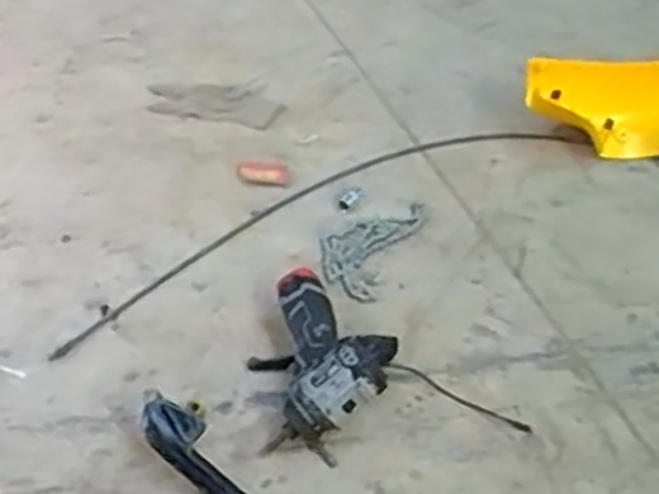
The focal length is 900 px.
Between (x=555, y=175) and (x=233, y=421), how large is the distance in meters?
0.615

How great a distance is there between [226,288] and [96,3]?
625mm

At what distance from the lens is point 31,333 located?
1013mm

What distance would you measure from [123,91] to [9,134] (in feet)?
0.627

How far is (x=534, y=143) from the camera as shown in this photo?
1.356 metres

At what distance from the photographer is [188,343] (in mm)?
1016

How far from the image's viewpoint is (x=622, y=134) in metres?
1.334

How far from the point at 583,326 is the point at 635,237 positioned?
215mm

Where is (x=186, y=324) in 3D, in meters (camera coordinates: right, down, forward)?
(-0.164, 0.090, 1.041)

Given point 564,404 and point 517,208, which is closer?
point 564,404

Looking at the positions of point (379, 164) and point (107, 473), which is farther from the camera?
point (379, 164)

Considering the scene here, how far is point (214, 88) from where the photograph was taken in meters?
1.381

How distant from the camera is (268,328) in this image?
1042 mm

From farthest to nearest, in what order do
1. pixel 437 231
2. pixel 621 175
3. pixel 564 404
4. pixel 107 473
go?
pixel 621 175 → pixel 437 231 → pixel 564 404 → pixel 107 473

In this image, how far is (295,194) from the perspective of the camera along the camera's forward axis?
4.061 ft

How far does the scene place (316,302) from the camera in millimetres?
984

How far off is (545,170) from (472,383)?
414 mm

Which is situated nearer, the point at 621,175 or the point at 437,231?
the point at 437,231

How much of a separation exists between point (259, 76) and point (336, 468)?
70.5cm

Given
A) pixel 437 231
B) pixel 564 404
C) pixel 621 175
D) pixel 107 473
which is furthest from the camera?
pixel 621 175

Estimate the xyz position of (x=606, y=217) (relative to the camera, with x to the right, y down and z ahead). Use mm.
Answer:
(381, -41, 1242)

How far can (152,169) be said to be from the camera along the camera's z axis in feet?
4.079

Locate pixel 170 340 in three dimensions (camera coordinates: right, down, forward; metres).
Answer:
(-0.178, 0.104, 1.015)
